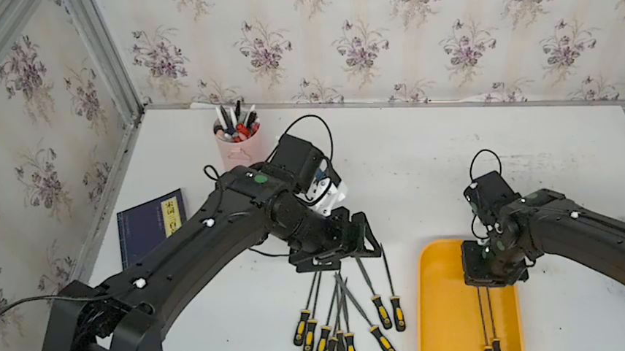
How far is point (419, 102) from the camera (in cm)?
127.7
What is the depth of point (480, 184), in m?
0.786
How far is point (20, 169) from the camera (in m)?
0.886
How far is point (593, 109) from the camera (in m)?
1.248
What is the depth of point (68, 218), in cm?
101.5
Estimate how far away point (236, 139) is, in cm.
100.3
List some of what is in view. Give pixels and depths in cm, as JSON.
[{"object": "pink pen cup", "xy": [234, 155], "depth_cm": 103.8}, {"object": "diagonal flat file", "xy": [385, 344], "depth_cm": 87.2}, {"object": "pens in cup", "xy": [231, 125], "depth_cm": 106.3}]
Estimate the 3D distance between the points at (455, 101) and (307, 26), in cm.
39.5
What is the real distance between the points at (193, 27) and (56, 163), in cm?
37.2
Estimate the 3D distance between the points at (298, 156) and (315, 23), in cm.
50.8
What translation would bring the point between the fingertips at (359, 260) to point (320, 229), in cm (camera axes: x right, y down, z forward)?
-5.1, -6.0, -8.7
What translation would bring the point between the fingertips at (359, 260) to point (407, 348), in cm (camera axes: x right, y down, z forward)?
7.6, 15.4, 5.5
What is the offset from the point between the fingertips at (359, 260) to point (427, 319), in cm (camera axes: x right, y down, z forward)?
11.3, 11.5, 8.4
